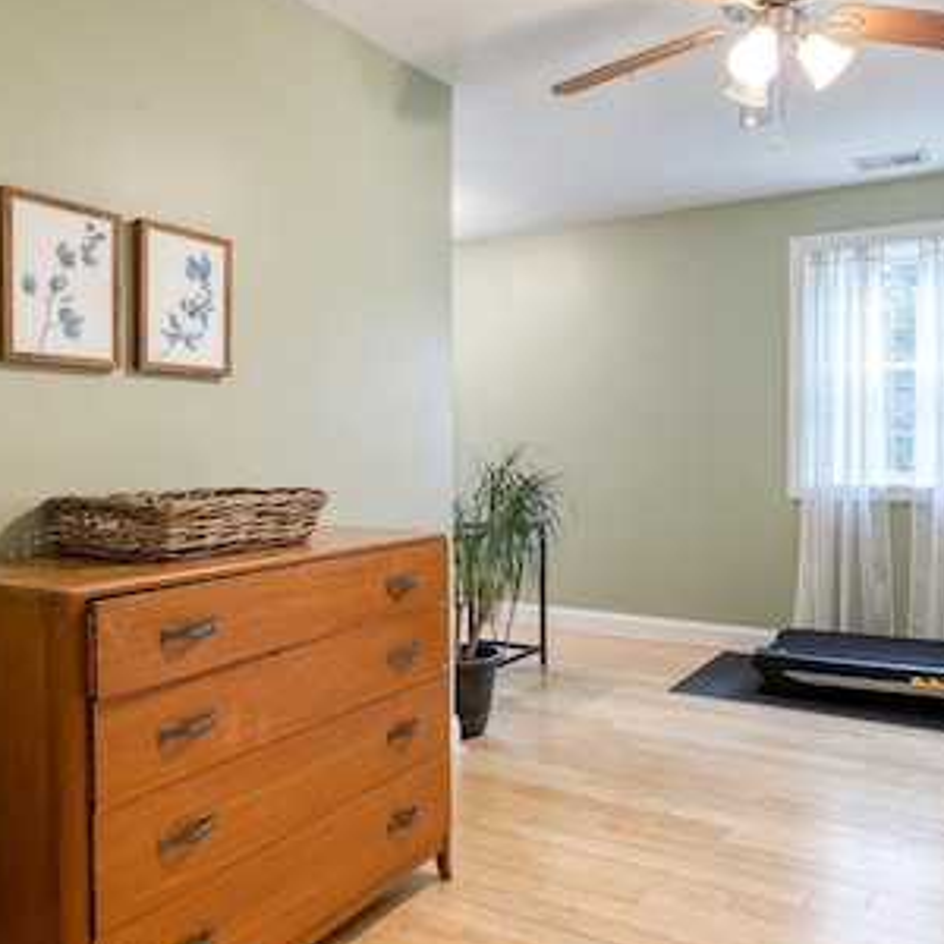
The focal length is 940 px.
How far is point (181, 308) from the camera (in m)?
2.31
